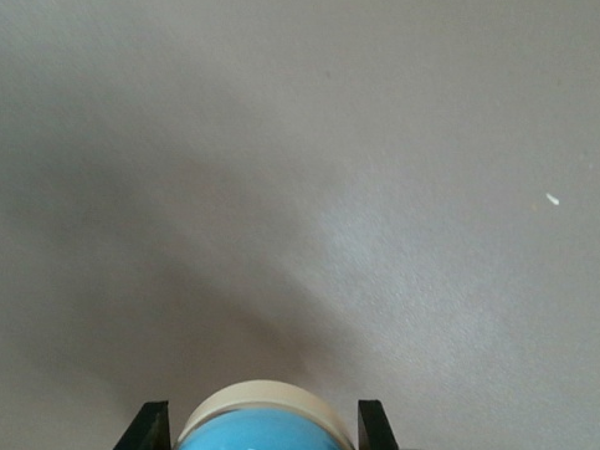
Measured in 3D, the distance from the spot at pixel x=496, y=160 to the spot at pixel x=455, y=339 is 7.3 cm.
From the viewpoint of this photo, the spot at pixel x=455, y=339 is 19.2 cm away.
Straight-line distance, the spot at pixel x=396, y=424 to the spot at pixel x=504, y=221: 9.2 cm.
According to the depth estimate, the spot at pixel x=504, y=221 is 19.1 cm from the camera.
